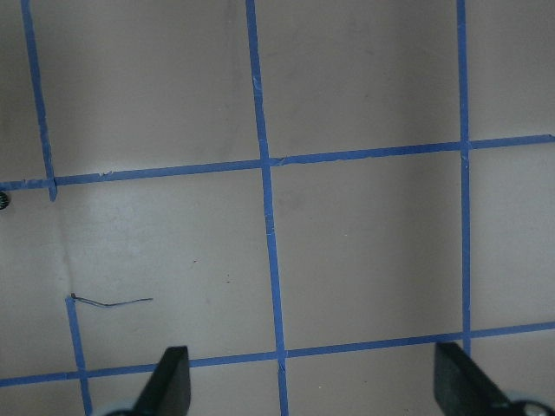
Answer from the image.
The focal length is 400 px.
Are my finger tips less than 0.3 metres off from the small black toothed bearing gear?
Nope
